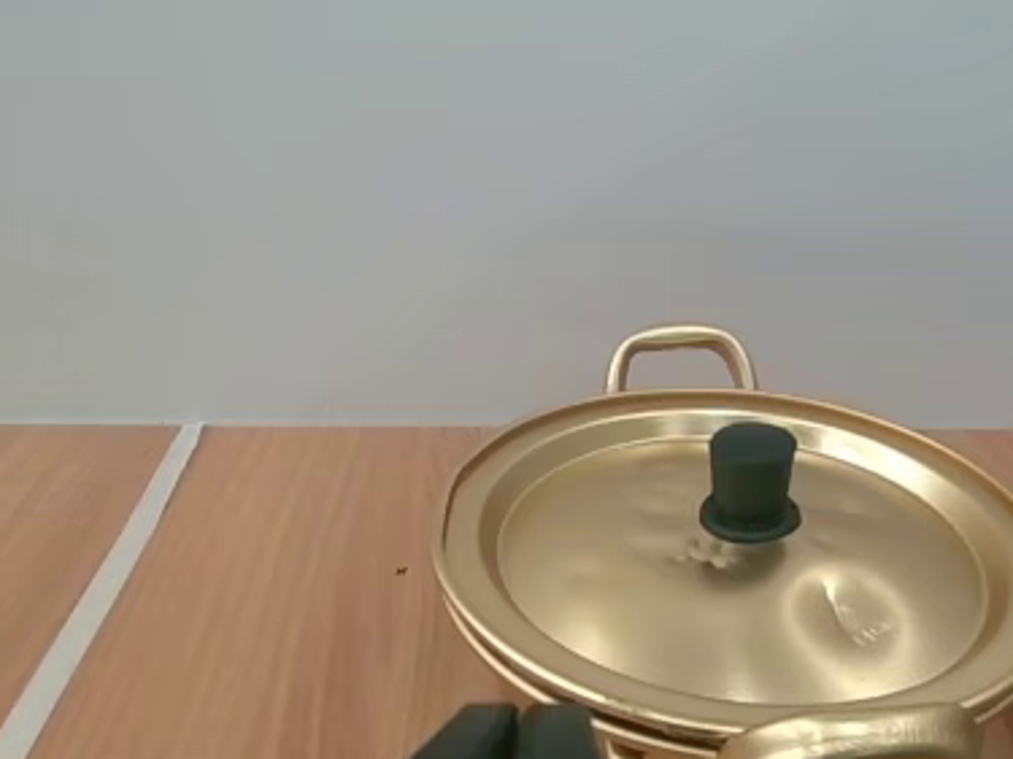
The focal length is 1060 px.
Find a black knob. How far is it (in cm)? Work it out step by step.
Position in the image: (746, 511)
Opposite edges: (749, 422), (749, 541)
Apparent span = 541 - 422 = 119 px
True span ≈ 3.2 cm
Distance = focal length × true span / apparent span = 1060 × 3.2 / 119 = 28.5 cm
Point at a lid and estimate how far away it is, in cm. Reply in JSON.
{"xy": [700, 560], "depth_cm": 27.0}
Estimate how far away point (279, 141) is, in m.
0.416
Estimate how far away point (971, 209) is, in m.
0.451
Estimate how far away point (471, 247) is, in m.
0.444
